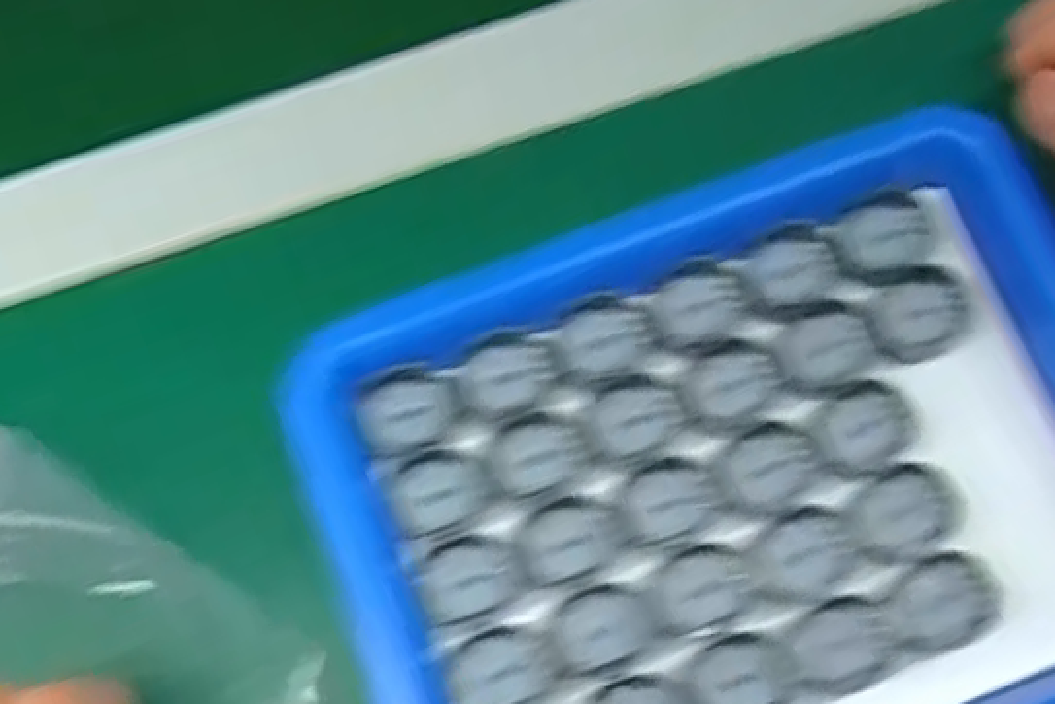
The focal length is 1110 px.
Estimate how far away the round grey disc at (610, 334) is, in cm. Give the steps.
Edges: (556, 340), (653, 340)
Physical size ≈ 2.8 cm
Size in pixels = 653 - 556 = 97 px
Distance = focal length * physical size / size in pixels = 1110 * 2.8 / 97 = 32.0 cm
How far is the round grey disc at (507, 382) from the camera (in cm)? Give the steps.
Edges: (458, 377), (555, 377)
Physical size ≈ 2.8 cm
Size in pixels = 555 - 458 = 97 px
Distance = focal length * physical size / size in pixels = 1110 * 2.8 / 97 = 32.0 cm
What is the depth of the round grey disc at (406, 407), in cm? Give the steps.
Edges: (356, 412), (456, 412)
Physical size ≈ 2.8 cm
Size in pixels = 456 - 356 = 100 px
Distance = focal length * physical size / size in pixels = 1110 * 2.8 / 100 = 31.1 cm
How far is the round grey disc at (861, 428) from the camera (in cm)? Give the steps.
Edges: (820, 454), (906, 402)
Physical size ≈ 2.8 cm
Size in pixels = sqrt((906 - 820)^2 + (454 - 402)^2) = 100 px
Distance = focal length * physical size / size in pixels = 1110 * 2.8 / 100 = 31.1 cm
